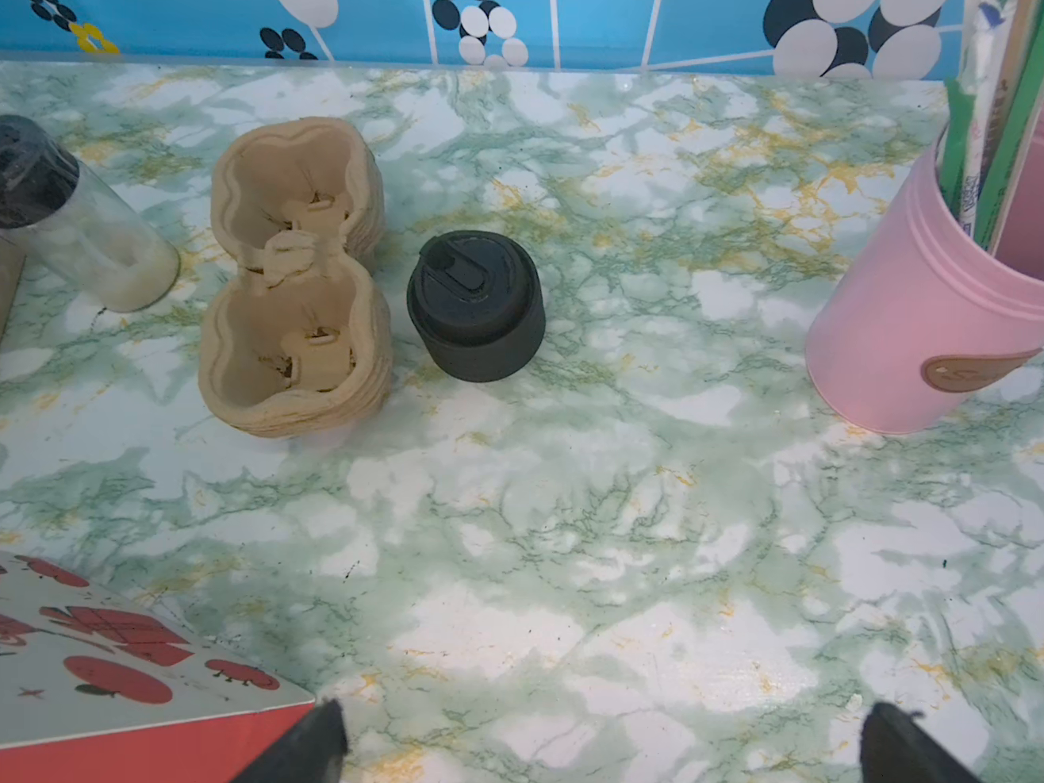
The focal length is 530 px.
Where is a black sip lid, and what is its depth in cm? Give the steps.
Pixel: (474, 286)
Opposite edges: (409, 316), (541, 294)
Apparent span = √((541 − 409)² + (316 − 294)²) = 134 px
Real span ≈ 8.6 cm
Depth = focal length × real span / apparent span = 530 × 8.6 / 134 = 34.0 cm
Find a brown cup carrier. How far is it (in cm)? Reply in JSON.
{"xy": [294, 372], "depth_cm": 35.4}
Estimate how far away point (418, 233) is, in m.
0.425
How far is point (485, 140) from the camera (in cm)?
45.7
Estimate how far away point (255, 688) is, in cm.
27.4
